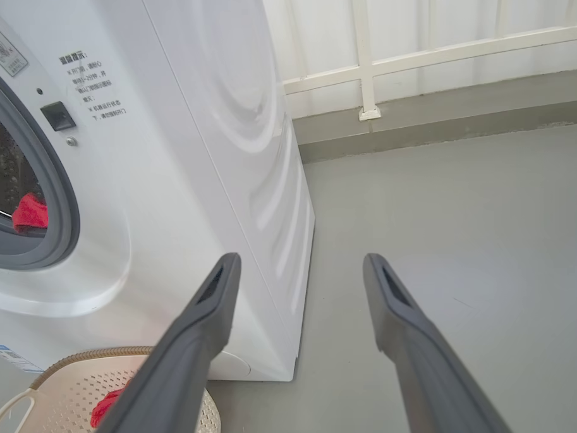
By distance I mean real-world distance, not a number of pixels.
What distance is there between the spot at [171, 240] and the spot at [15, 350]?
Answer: Straight line: 51.6 cm.
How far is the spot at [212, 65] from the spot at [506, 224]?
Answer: Somewhere around 67.3 cm.
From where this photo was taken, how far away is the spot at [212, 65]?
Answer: The depth is 33.6 cm.
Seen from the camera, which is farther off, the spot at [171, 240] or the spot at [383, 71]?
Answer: the spot at [383, 71]
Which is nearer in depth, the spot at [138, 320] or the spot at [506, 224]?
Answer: The spot at [138, 320] is the nearer one.
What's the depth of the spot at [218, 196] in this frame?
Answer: 31.5 cm, roughly.
